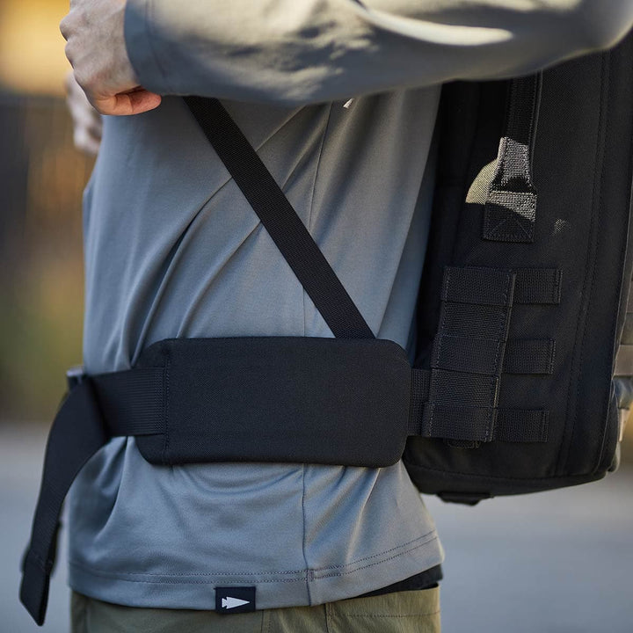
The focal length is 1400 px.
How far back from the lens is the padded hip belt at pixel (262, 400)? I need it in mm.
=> 1055 mm.
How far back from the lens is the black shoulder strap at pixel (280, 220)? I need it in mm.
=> 1058 mm.
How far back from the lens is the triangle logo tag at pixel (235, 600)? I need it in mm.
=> 1035 mm.
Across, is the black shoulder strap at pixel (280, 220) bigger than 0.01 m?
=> Yep.
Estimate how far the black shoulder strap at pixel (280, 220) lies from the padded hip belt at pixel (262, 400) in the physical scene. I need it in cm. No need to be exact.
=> 14 cm.
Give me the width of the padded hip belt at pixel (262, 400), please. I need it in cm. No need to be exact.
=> 9 cm.
